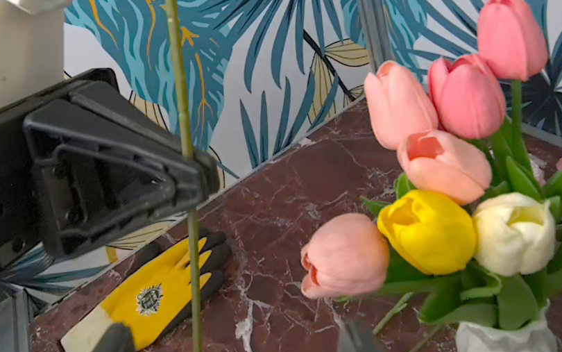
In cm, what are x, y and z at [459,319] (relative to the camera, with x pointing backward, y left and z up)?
(-28.0, -9.3, -6.8)

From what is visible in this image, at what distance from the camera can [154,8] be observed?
65.7 centimetres

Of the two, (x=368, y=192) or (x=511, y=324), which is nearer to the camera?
(x=511, y=324)

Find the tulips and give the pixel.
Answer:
(465, 91)

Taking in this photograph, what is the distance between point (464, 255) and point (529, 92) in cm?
55.7

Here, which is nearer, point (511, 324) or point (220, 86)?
point (511, 324)

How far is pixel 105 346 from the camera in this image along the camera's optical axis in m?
0.09

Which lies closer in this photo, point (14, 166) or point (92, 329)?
point (14, 166)

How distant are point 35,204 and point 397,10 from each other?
751 mm

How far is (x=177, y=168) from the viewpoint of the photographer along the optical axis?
0.609ft

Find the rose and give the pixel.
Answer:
(172, 13)

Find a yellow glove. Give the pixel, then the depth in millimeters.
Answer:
[148,301], 641 millimeters

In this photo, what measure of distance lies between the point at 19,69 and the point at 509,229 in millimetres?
226

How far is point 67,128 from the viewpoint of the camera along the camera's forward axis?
184 millimetres

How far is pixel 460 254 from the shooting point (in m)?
0.23

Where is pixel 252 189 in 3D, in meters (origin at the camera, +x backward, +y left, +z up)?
(-0.771, 0.050, -0.016)

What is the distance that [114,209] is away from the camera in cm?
21.4

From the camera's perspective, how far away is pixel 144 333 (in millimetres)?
612

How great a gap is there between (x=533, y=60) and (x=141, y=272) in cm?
55.8

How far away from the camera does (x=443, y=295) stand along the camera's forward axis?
268 millimetres
